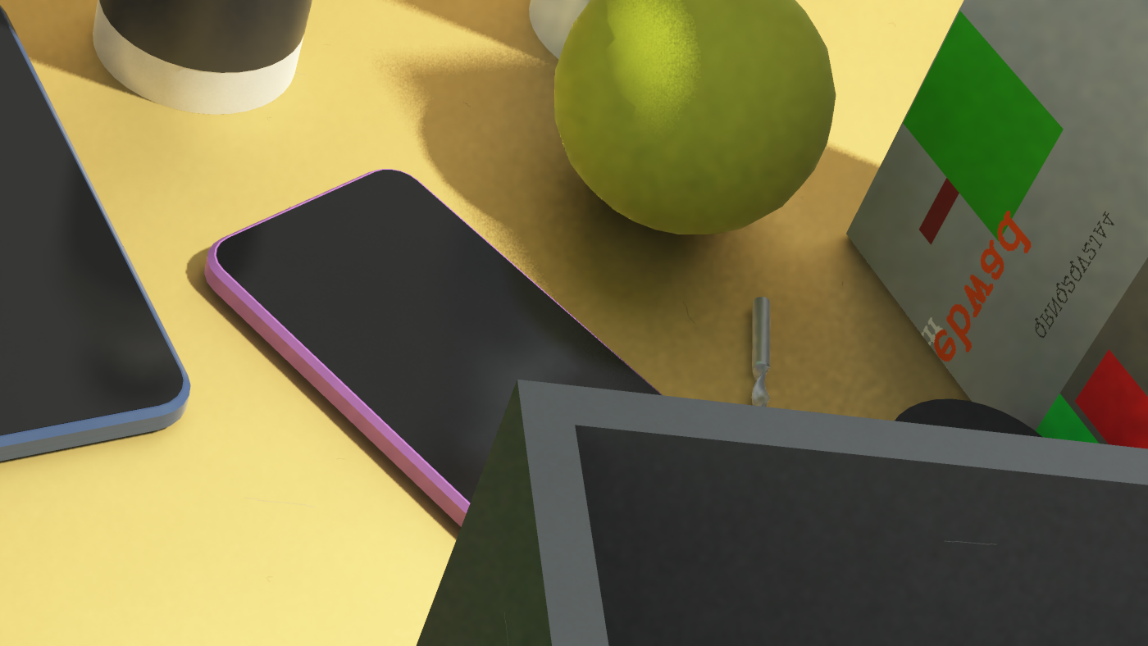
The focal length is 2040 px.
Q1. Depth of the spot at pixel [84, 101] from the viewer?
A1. 55.6 centimetres

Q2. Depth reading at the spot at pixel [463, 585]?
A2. 37.4 centimetres

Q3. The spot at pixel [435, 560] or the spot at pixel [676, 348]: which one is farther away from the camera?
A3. The spot at pixel [676, 348]

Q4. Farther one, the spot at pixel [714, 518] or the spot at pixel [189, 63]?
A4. The spot at pixel [189, 63]

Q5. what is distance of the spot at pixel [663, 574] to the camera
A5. 38.3 centimetres

